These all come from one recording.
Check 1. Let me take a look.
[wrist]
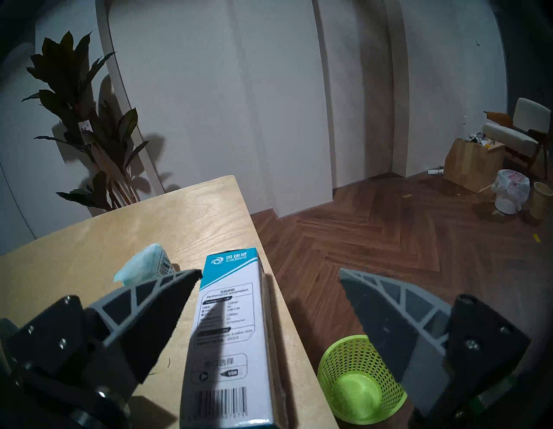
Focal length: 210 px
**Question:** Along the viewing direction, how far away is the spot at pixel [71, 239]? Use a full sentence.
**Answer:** The camera depth at the spot at pixel [71, 239] is 14.3 inches.

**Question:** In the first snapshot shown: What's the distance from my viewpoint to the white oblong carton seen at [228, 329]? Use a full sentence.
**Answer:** Looking through the camera, the white oblong carton seen at [228, 329] is about 4.6 inches away.

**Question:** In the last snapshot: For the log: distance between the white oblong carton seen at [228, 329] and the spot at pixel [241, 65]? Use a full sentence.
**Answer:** From the white oblong carton seen at [228, 329] to the spot at pixel [241, 65] it is 63.2 inches.

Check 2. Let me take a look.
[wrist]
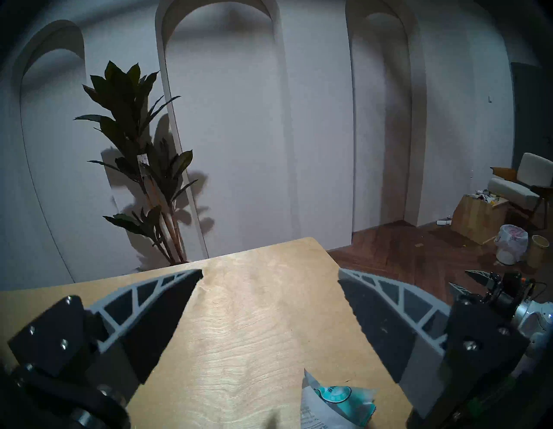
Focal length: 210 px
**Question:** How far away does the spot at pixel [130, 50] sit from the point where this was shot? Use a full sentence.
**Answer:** The spot at pixel [130, 50] is at a depth of 41.1 inches.

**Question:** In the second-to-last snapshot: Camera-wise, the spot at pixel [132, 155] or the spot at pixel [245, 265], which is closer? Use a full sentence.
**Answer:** Between the spot at pixel [245, 265] and the spot at pixel [132, 155], the nearer to the camera turns out to be the spot at pixel [245, 265].

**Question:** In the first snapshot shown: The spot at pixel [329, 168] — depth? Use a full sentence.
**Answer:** The distance from the camera to the spot at pixel [329, 168] is 64.3 inches.

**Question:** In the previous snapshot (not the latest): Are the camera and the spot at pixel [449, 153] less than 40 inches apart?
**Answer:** No.

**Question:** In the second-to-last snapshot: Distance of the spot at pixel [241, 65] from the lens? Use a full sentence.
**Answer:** The distance between the lens and the spot at pixel [241, 65] is 51.8 inches.

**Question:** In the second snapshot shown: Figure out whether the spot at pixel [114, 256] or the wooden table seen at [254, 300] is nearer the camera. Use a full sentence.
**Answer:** Looking at the wooden table seen at [254, 300] and the spot at pixel [114, 256], the camera sits closer to the wooden table seen at [254, 300].

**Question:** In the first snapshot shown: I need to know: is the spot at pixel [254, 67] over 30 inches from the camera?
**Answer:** Yes.

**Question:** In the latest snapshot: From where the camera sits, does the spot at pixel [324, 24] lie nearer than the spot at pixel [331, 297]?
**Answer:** No.

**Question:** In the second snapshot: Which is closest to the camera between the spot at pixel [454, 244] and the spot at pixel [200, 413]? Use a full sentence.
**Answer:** Out of the spot at pixel [454, 244] and the spot at pixel [200, 413], closest to the camera is the spot at pixel [200, 413].

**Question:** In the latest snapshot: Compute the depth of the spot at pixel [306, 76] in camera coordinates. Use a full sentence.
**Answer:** The spot at pixel [306, 76] has a depth from the camera of 53.1 inches.

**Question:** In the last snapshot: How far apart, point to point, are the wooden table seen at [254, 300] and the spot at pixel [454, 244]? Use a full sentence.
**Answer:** Going straight from the wooden table seen at [254, 300] to the spot at pixel [454, 244] covers 82.2 inches.

